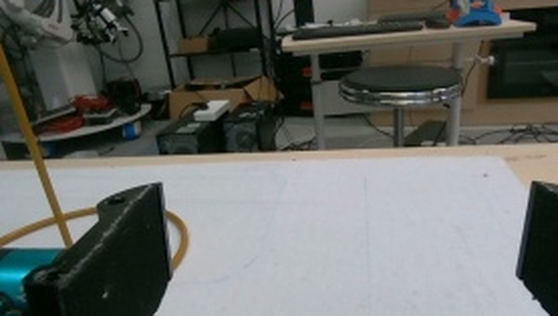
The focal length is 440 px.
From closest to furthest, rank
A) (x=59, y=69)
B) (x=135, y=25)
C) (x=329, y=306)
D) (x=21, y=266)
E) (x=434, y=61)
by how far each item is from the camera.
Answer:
1. (x=21, y=266)
2. (x=329, y=306)
3. (x=434, y=61)
4. (x=59, y=69)
5. (x=135, y=25)

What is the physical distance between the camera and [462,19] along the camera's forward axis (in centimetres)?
144.9

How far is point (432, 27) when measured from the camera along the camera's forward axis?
147.7 cm

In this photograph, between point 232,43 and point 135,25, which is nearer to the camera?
point 232,43

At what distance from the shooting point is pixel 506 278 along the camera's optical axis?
9.11 inches

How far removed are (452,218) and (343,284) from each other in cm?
10.6

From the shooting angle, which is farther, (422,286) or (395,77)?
(395,77)

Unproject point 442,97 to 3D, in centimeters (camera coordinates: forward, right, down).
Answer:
(106.0, 39.8, -14.7)

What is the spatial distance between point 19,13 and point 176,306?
275.8cm

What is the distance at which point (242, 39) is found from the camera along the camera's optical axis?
10.032 feet

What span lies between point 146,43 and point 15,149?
48.21 inches

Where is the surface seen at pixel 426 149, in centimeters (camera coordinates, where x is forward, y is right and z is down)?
(43.8, 14.9, -0.8)

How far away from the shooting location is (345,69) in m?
2.710

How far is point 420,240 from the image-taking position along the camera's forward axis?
0.277 meters

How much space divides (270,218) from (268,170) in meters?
0.097

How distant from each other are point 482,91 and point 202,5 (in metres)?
2.071

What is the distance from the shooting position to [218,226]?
1.069ft

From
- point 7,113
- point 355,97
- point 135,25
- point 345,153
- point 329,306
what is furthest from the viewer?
point 135,25

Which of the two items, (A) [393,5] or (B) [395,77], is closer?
(B) [395,77]

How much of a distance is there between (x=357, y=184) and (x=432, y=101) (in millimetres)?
773

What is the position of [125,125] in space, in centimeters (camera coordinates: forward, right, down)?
(292.9, -99.7, -20.7)

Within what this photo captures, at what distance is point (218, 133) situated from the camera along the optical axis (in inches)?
70.86

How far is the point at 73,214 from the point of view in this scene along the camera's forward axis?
0.369m
